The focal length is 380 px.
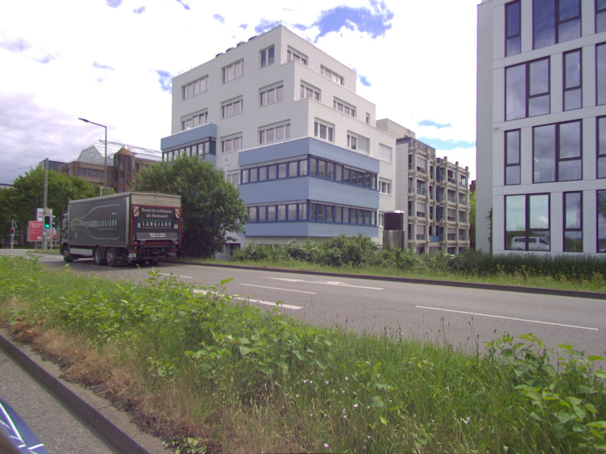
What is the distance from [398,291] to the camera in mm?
9925

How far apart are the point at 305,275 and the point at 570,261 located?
1307cm

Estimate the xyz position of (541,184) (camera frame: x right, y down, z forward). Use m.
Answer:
(12.39, -2.18, 19.62)

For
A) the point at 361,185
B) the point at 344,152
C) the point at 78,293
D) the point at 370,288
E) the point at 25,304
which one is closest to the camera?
the point at 25,304

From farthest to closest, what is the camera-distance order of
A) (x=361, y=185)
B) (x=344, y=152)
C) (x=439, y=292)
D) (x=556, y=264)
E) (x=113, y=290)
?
(x=361, y=185) → (x=344, y=152) → (x=556, y=264) → (x=439, y=292) → (x=113, y=290)

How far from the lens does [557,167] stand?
19.2 m

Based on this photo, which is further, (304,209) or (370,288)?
(304,209)

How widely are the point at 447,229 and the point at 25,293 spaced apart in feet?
225

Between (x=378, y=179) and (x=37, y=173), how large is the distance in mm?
64219

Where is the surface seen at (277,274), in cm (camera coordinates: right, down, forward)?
(-99, 179, 1455)

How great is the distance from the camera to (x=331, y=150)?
33.3m

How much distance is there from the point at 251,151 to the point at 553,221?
978 inches

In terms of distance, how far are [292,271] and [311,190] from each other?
16780 mm

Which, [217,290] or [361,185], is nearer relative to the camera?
[217,290]

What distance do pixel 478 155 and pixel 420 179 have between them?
110ft

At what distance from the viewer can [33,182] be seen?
6612 cm

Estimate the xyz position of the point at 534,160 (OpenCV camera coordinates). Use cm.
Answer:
(1237, -344, 2014)

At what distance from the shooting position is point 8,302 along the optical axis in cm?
641

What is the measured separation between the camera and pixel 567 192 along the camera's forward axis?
19.0 metres

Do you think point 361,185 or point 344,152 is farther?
point 361,185

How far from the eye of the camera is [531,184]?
1993 centimetres

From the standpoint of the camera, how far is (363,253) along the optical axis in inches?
859

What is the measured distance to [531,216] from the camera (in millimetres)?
19767
